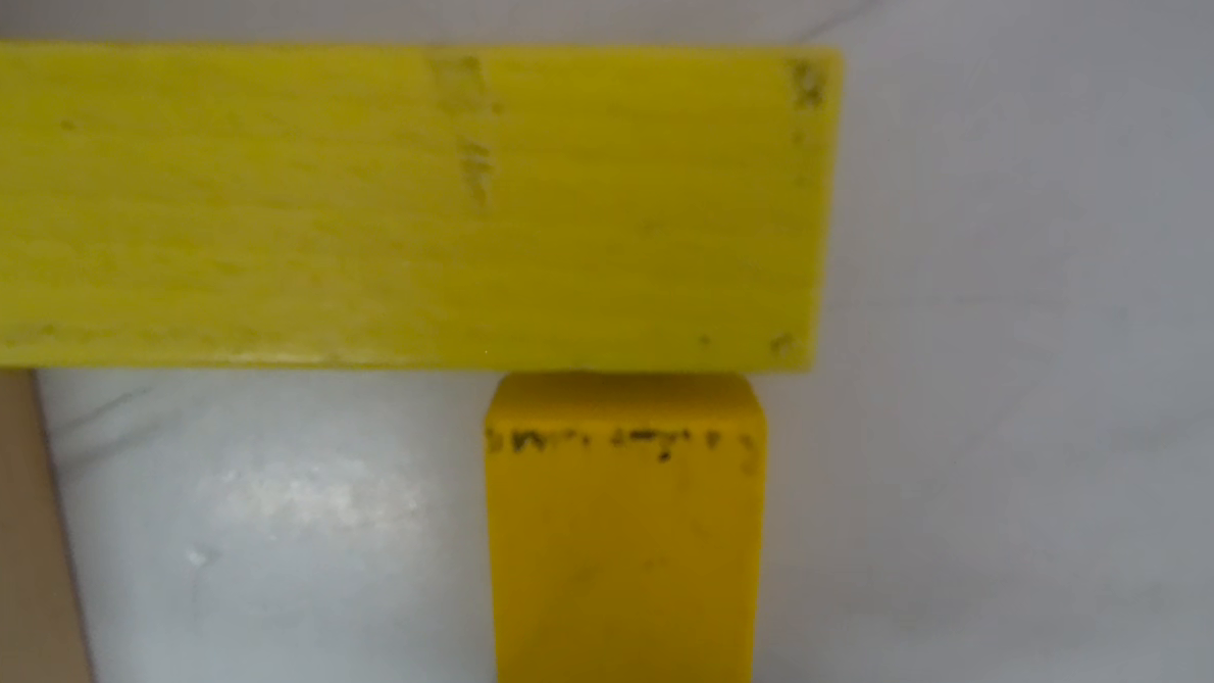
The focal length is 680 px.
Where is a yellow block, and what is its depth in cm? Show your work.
Position in the image: (623, 549)
Edges: (498, 682), (750, 682)
Size in the image = 750 − 498 = 252 px
Actual size ≈ 2.8 cm
Depth = focal length × actual size ÷ size in the image = 680 × 2.8 ÷ 252 = 7.6 cm
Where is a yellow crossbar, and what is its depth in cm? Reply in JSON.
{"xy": [350, 199], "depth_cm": 6.3}
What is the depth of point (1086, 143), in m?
0.07
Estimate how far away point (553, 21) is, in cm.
7.2
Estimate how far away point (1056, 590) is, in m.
0.09
